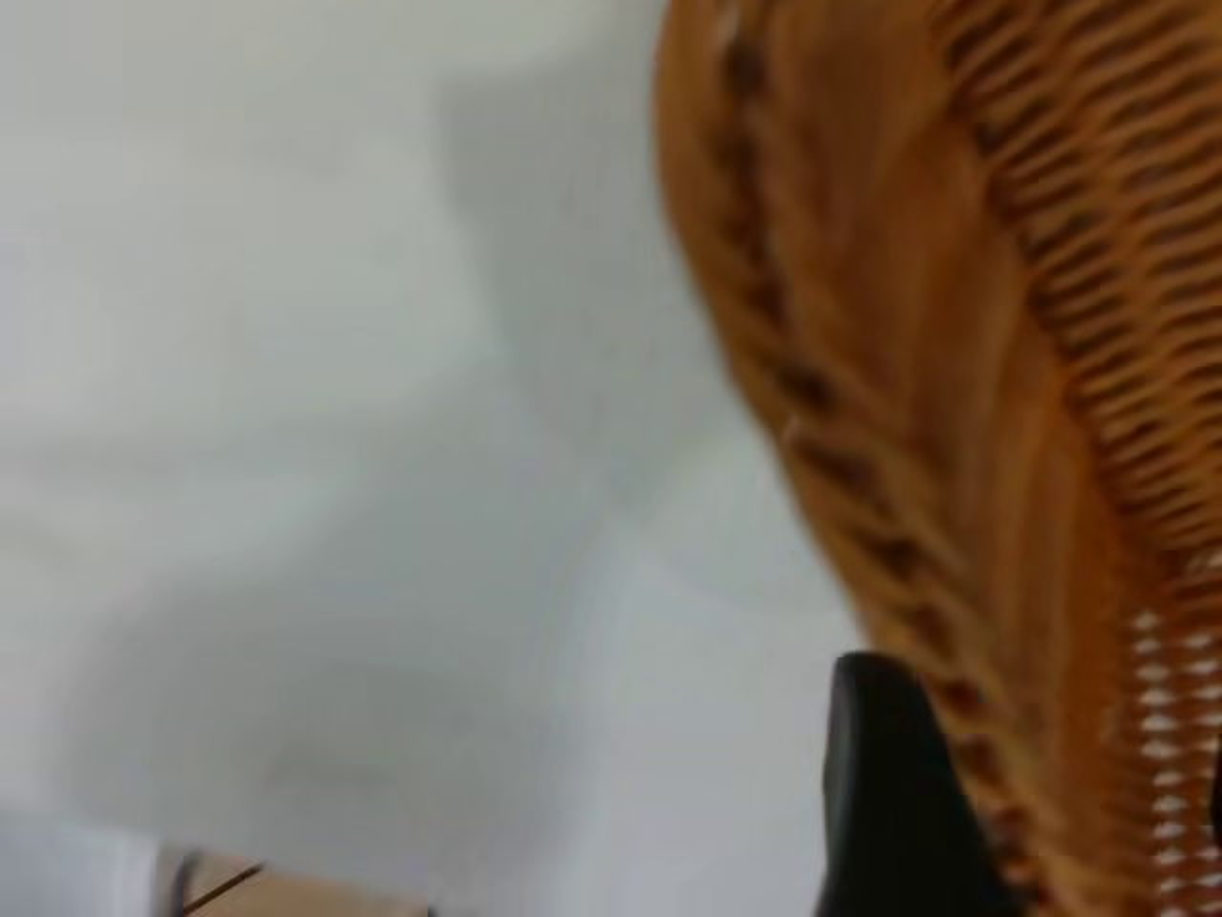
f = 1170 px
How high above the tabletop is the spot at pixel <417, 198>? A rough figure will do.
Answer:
0.00m
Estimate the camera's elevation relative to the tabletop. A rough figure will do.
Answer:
0.21m
